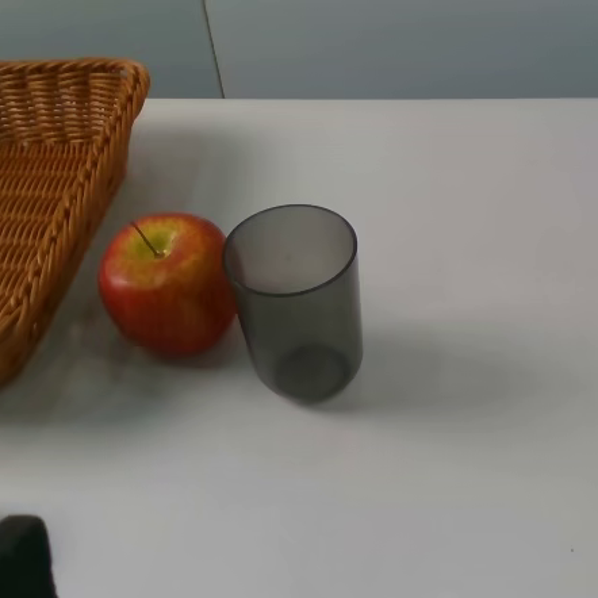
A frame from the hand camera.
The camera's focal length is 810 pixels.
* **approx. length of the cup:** 10.9 centimetres
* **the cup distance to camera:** 38.7 centimetres
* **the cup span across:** 6.2 centimetres
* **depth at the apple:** 44.1 centimetres
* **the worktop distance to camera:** 51.3 centimetres
